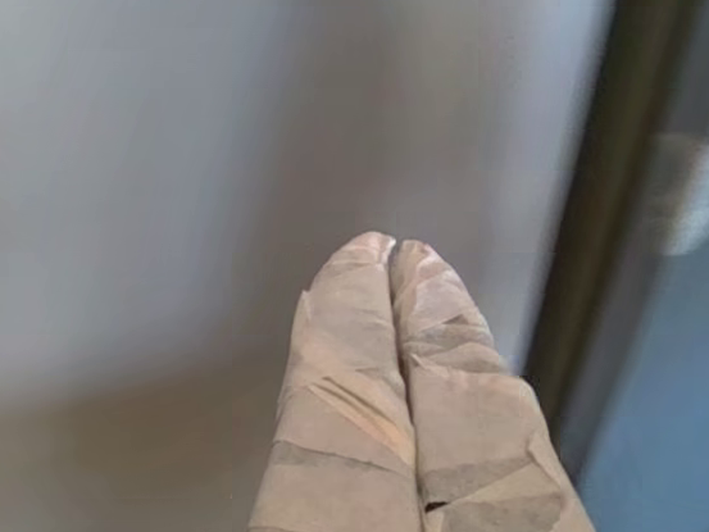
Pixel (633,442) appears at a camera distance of seventy-nine centimetres.
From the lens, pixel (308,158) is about fifty-one centimetres away.
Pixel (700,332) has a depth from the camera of seventy-one centimetres.
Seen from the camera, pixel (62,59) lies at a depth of forty centimetres.
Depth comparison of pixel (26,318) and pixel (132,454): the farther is pixel (132,454).
